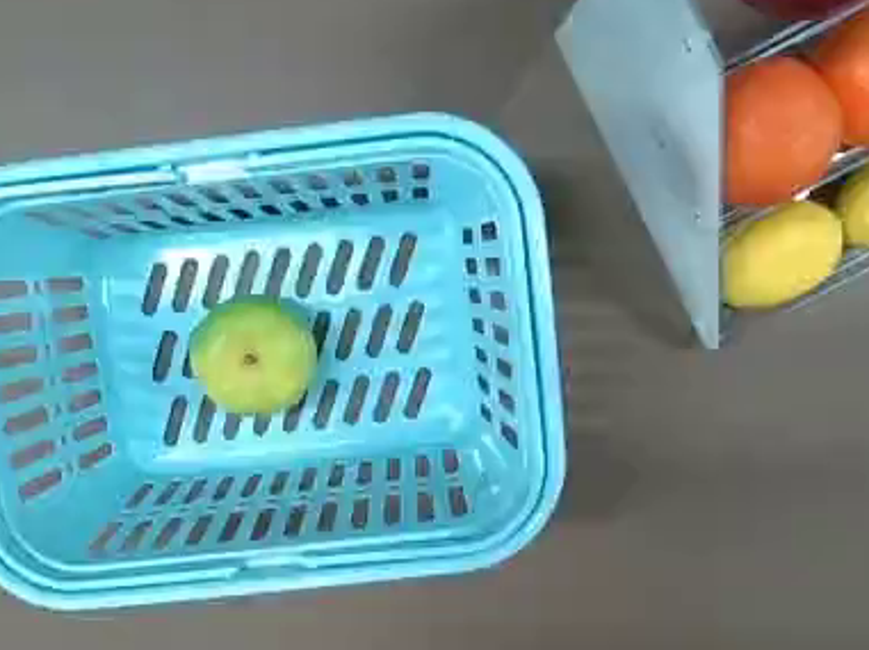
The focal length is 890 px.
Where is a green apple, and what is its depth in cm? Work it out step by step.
Pixel: (256, 356)
Opposite edges: (190, 355), (315, 355)
Span in the image = 315 - 190 = 125 px
Real span ≈ 8.0 cm
Depth = focal length · real span / span in the image = 890 · 8.0 / 125 = 57.0 cm
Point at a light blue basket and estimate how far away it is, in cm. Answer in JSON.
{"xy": [108, 489], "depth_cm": 58.9}
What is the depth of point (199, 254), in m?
0.616
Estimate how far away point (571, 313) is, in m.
0.619
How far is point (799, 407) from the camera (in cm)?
62.6
